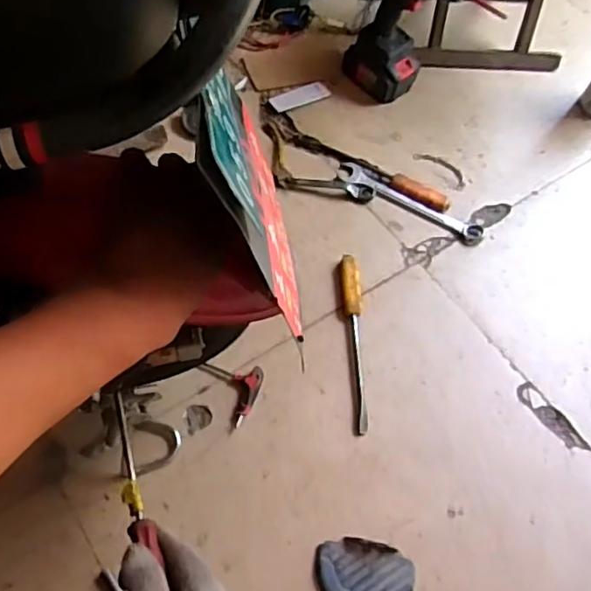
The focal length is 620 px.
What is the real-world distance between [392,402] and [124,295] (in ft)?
1.72

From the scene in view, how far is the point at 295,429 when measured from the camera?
2.646 feet

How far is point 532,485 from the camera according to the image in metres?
0.80

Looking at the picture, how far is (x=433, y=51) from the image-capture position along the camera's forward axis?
3.834 feet

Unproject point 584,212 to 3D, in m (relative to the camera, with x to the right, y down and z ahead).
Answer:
(0.437, -0.127, 1.063)

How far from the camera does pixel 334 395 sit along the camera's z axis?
835mm

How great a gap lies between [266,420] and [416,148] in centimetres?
52.8

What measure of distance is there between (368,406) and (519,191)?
446 millimetres

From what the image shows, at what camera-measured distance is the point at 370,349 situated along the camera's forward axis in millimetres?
873

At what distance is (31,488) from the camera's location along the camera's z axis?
728 millimetres

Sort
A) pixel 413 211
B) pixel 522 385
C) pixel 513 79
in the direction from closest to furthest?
pixel 522 385 < pixel 413 211 < pixel 513 79

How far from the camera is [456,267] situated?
37.63 inches

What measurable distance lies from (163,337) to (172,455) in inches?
16.05

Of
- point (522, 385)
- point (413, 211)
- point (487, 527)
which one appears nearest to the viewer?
point (487, 527)

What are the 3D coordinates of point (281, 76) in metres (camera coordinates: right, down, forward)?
(-0.035, -0.384, 1.117)

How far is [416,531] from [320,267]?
37.3cm

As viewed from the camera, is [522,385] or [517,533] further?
[522,385]

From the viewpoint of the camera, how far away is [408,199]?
996 millimetres

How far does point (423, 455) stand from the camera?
2.635 feet

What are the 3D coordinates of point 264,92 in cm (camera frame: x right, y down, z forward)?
(-6.2, -35.1, 109.5)

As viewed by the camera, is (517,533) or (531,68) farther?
(531,68)

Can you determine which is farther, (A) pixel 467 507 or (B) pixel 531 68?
(B) pixel 531 68

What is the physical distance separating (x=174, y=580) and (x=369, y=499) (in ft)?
1.18
